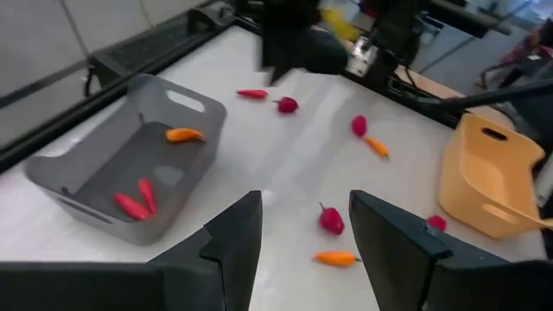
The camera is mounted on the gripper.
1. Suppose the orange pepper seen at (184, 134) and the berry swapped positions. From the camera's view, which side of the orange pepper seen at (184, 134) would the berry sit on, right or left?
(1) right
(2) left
(2) left
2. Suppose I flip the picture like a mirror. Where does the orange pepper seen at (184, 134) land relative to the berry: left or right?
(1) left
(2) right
(2) right
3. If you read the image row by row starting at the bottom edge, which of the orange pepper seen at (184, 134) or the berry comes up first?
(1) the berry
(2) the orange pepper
(1) the berry
